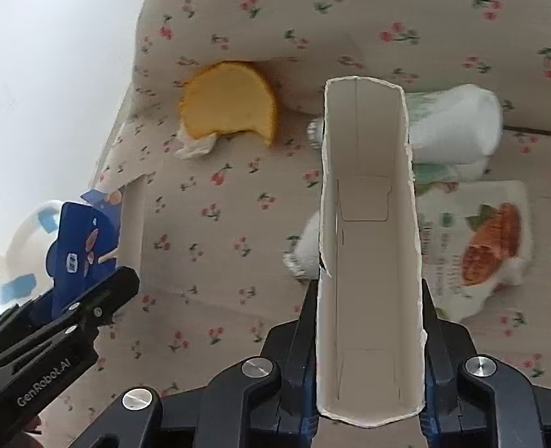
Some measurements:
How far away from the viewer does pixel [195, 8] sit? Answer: It's about 8.4 in away.
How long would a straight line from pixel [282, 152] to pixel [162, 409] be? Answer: Roughly 8.4 in in a straight line.
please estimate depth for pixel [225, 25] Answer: Looks like 8.3 in.
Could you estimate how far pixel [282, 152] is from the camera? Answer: Pixel [282, 152] sits about 10.6 in away.
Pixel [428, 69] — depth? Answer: Depth: 7.0 in.
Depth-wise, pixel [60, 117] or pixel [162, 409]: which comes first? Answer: Going with pixel [162, 409].
